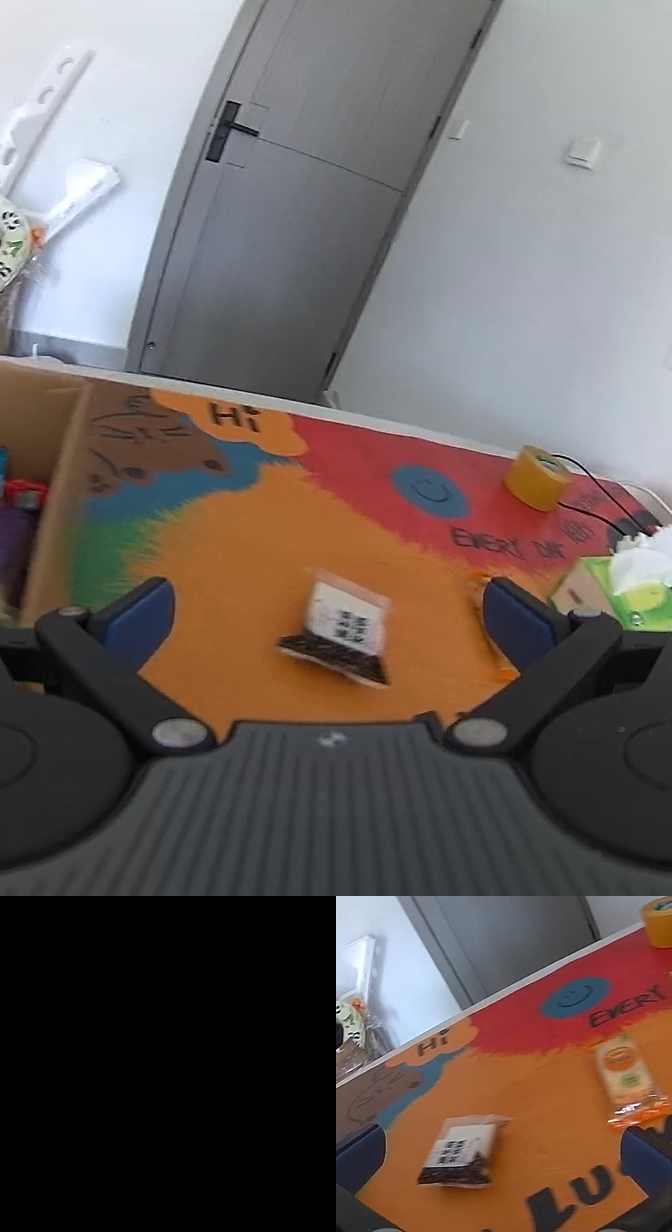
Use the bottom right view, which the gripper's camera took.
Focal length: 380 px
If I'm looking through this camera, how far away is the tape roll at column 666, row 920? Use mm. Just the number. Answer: 450
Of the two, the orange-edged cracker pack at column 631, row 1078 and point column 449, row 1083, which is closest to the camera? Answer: orange-edged cracker pack at column 631, row 1078
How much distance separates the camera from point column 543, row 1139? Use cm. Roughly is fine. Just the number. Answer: 32
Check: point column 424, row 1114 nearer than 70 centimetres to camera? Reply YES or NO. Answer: YES
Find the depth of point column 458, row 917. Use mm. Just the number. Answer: 1825
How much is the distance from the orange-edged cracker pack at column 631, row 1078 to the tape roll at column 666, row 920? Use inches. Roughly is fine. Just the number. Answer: 11
